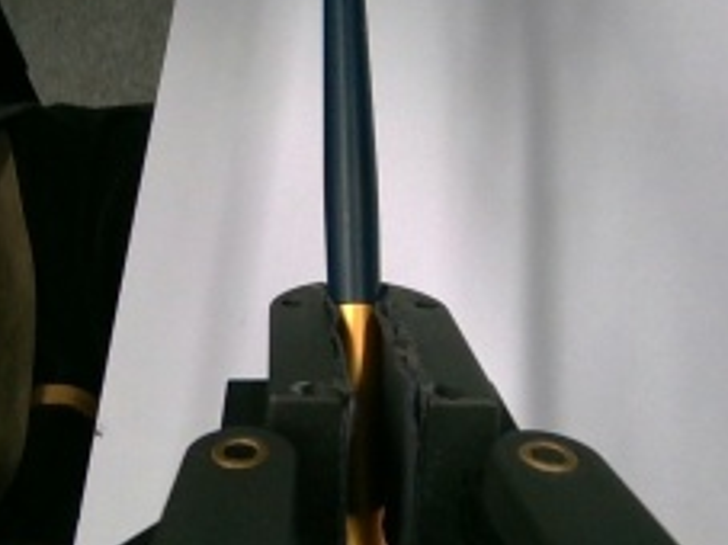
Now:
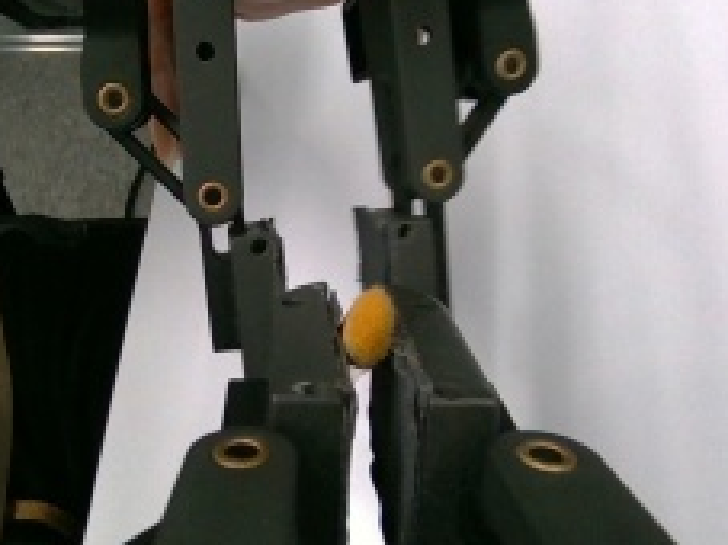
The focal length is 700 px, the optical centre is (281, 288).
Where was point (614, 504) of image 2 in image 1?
on the gripper
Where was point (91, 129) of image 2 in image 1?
[125, 42]
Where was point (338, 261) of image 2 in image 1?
[383, 91]
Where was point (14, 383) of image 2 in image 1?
[37, 266]
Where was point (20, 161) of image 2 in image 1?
[57, 86]
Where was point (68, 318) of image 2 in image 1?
[93, 200]
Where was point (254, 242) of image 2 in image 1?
moved
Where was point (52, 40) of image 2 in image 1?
out of view
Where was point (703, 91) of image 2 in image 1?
out of view
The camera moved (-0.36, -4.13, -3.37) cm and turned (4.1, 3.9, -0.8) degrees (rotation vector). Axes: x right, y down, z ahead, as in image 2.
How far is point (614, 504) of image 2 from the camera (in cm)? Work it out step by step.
Match in image 1: it moves with the camera, so can't triangulate
Depth ≈ 6.0 cm
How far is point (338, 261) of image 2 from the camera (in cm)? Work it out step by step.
Match in image 1: (383, 91)
Lens distortion: small
Corrected for the turn = (383, 91) rotated by (-4.1, -3.9, 0.8) degrees = (336, 146)
Disparity in y = 146 - 261 = -115 px
Pixels from centre = 146 - 288 = -142 px
Depth = (focal length * move down - pixels from centre * move ahead) / disparity = (700 * (-4.13) - (-142) * (-3.37)) / (-115) = (-2891 - 478.54) / (-115) = -3369.54 / (-115) = 29.3 cm
